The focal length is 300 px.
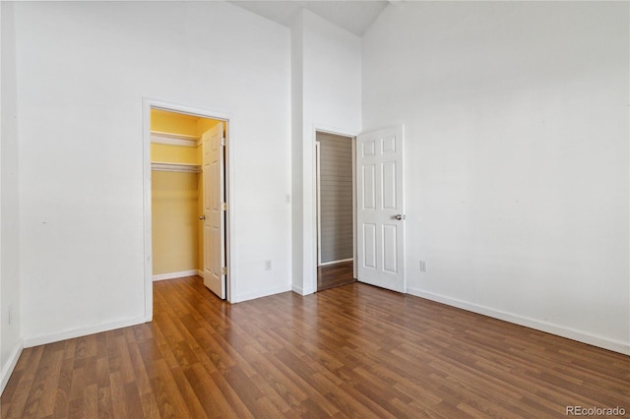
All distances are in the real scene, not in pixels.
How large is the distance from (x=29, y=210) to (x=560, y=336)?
4568 millimetres

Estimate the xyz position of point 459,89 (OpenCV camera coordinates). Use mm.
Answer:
(1579, -1309, 3238)

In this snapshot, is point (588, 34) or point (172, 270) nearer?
point (588, 34)

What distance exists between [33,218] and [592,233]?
4.56m

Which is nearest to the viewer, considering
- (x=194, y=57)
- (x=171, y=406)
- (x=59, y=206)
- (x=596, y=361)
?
(x=171, y=406)

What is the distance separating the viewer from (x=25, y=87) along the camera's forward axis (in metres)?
2.40

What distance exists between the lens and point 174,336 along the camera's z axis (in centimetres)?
260

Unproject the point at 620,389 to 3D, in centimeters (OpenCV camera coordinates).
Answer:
(187, 110, 181)

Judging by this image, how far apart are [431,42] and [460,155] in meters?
1.43

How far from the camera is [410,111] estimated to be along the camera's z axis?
371cm

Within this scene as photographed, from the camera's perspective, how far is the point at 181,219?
4.57m

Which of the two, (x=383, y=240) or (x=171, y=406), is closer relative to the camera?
(x=171, y=406)

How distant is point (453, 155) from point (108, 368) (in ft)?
12.0

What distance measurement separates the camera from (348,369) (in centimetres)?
204

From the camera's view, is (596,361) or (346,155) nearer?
(596,361)

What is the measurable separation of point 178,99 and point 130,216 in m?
1.30

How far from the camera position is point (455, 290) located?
10.8 ft

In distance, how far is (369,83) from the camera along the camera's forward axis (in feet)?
14.0

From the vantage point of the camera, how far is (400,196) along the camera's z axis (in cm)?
379

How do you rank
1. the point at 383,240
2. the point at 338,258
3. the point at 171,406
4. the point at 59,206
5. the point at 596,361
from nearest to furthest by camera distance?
1. the point at 171,406
2. the point at 596,361
3. the point at 59,206
4. the point at 383,240
5. the point at 338,258

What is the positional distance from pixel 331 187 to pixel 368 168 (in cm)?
156

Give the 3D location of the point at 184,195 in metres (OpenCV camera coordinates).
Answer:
(-2.03, -0.22, 4.61)

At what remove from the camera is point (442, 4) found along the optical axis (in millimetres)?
3365
